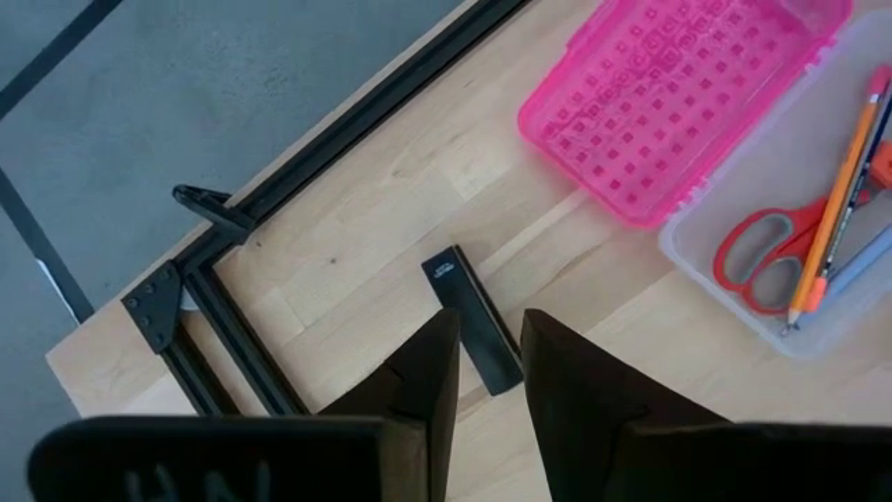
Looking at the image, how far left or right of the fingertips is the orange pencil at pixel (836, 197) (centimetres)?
27.3 centimetres right
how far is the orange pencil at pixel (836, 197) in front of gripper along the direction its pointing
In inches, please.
about 8.9 inches
